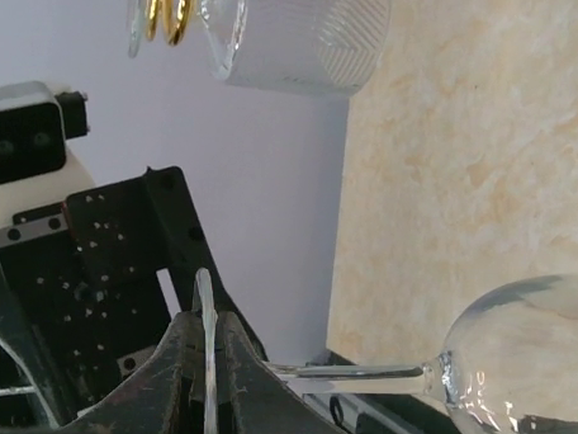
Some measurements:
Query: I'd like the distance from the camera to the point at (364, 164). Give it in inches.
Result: The point at (364, 164) has a depth from the camera of 31.6 inches.
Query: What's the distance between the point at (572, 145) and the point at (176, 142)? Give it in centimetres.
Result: A string stretched from the point at (572, 145) to the point at (176, 142) would measure 55.8 centimetres.
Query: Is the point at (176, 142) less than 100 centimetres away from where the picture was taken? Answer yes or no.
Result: Yes
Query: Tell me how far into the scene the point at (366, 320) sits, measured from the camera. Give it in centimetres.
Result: The camera sees the point at (366, 320) at a depth of 74.1 centimetres.
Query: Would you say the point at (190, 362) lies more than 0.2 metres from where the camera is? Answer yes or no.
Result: No
